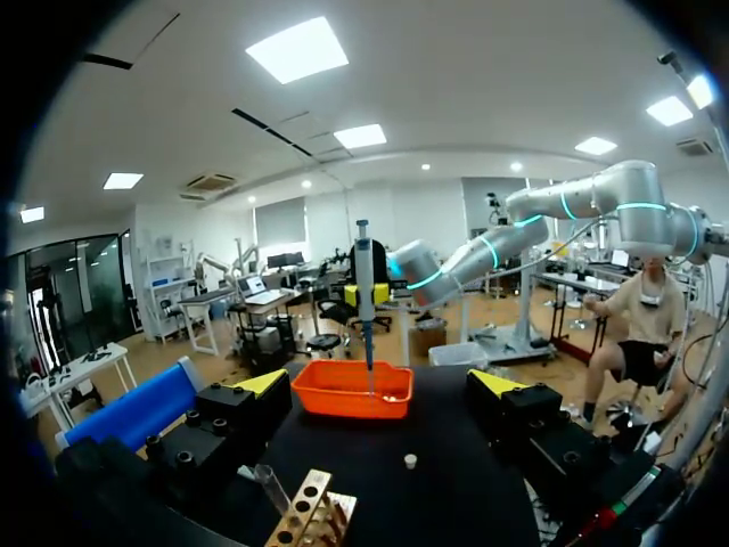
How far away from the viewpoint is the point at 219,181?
322.2 cm

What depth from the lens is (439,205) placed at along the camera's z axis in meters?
5.020

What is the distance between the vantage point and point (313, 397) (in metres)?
0.529

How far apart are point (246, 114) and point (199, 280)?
6.549ft

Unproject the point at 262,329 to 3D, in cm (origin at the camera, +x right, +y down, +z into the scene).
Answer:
(-133.0, 52.6, 258.0)

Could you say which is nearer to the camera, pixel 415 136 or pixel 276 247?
pixel 415 136

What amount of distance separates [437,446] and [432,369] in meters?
0.330

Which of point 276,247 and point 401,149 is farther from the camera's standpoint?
point 276,247

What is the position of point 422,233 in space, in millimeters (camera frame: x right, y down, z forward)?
(1004, -1140, 5166)

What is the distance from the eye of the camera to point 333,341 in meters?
2.059

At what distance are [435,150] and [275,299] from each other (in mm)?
3119

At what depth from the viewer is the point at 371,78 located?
59.34 inches

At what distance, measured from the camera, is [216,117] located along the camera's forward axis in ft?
5.028

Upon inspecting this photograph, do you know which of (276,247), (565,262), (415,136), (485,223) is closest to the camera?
(415,136)

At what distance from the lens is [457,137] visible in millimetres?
2888

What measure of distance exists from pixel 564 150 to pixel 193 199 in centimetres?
706.8

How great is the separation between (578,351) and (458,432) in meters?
2.179

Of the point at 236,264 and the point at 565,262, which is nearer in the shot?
the point at 236,264

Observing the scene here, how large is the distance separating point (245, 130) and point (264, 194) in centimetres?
271.4

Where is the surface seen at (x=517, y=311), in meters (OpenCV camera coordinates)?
(2.182, 0.412, 3.269)

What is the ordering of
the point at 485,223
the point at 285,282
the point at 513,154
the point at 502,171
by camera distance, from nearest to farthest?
the point at 513,154 → the point at 502,171 → the point at 485,223 → the point at 285,282

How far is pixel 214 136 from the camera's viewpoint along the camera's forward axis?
1.852m

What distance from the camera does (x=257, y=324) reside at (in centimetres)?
283.1
